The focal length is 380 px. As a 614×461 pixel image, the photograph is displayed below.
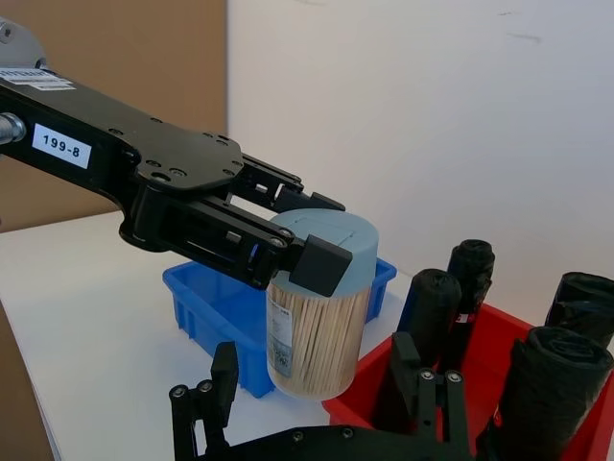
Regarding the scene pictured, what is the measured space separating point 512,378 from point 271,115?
2.088 feet

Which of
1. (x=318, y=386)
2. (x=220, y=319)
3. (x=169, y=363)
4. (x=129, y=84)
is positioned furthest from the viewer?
(x=129, y=84)

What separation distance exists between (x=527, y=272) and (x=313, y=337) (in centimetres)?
43.0

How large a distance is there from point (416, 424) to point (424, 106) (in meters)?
0.477

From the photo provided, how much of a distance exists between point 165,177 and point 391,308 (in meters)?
0.448

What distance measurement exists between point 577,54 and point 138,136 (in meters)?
0.445

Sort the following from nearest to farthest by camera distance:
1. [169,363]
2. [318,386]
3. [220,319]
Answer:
[318,386] → [220,319] → [169,363]

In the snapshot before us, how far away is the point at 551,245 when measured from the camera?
17.86 inches

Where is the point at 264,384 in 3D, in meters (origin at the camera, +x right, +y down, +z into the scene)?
(-0.040, 0.149, 0.365)

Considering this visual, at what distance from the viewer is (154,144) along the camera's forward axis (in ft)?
0.460

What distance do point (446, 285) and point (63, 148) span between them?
0.248 metres

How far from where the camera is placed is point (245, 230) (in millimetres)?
124

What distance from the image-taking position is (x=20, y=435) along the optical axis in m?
0.708

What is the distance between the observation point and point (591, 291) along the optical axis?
11.42 inches

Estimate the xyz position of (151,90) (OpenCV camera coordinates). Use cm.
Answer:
(-29.8, -27.1, 72.5)

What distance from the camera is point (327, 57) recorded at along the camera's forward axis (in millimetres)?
616

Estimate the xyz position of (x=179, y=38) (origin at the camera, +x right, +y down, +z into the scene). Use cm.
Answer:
(-24.2, -37.0, 72.2)

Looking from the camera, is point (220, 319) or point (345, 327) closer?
point (345, 327)

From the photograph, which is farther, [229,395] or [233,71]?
[233,71]

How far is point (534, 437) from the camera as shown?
244 millimetres

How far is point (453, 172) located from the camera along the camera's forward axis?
51.7 cm

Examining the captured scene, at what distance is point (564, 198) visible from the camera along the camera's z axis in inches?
16.86

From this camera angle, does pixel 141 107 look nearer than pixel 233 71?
Yes
